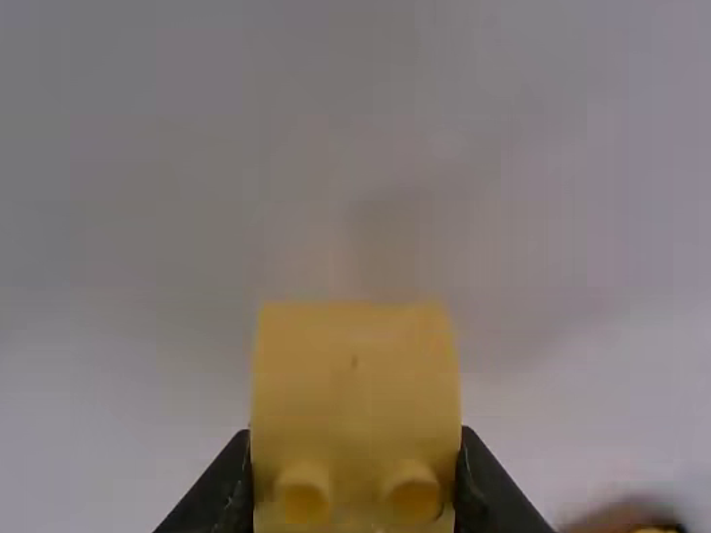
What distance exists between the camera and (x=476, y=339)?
11.8cm

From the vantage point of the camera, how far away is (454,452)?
0.08 meters

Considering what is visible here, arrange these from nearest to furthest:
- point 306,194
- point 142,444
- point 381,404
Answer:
point 381,404 < point 306,194 < point 142,444

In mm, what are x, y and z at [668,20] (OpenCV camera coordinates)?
(53, -42, 90)

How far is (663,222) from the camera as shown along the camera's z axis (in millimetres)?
107

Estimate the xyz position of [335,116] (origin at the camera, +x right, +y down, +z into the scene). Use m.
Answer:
(-0.004, -0.027, 0.095)

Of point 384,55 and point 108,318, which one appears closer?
point 384,55

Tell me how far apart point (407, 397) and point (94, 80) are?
7.6 cm

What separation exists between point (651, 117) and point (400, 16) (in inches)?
1.96

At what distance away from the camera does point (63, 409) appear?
124mm

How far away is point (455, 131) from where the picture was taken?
9.7 centimetres

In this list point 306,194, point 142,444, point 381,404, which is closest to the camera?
point 381,404

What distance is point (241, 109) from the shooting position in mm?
94

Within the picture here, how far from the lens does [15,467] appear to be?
13.2cm

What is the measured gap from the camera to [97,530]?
14.4cm

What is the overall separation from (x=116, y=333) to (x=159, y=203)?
0.03 metres

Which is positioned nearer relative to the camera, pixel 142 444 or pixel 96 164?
pixel 96 164

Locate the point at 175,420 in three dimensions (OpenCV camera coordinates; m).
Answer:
(-0.044, 0.038, 0.126)

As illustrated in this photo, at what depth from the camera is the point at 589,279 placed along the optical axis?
0.11 metres

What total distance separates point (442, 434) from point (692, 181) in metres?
0.07

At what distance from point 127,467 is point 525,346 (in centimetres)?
10.4

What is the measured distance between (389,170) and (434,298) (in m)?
0.03

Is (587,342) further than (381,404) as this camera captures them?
Yes
